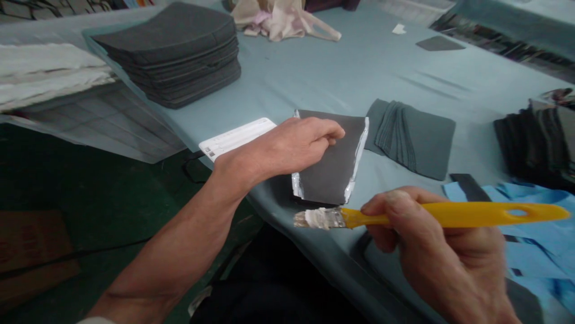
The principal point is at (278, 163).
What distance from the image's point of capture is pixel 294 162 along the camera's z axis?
0.428 feet

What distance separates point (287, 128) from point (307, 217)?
12.6 centimetres

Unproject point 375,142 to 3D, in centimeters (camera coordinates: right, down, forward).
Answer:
(21.0, -6.2, 31.0)

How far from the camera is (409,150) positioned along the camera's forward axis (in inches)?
11.57

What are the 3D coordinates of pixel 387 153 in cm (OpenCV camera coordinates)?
(22.4, -3.1, 29.4)

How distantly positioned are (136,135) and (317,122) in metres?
1.002

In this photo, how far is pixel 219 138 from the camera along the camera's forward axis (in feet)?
0.816

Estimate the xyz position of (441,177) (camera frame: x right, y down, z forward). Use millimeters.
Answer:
(324, 35, 283)

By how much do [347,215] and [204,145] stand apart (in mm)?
242

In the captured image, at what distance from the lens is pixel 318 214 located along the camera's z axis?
0.150m

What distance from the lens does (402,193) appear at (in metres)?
0.102

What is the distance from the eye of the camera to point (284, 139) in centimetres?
12.9

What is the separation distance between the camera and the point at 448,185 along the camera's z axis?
0.896ft

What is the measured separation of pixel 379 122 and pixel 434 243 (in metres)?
0.356

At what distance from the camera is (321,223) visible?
0.146m

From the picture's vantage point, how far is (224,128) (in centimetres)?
29.9

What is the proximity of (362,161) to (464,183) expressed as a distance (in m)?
0.209
